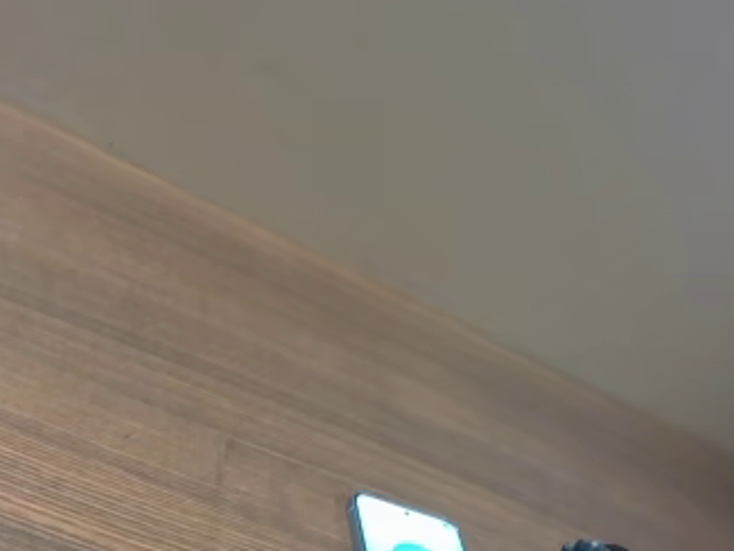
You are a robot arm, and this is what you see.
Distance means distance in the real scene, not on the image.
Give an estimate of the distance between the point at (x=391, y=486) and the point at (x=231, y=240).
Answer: 241 millimeters.
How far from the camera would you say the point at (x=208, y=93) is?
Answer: 571 millimeters.
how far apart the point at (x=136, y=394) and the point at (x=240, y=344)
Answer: 105 millimeters.
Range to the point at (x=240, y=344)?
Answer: 463 millimeters.
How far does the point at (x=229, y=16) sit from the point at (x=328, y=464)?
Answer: 339 millimeters.
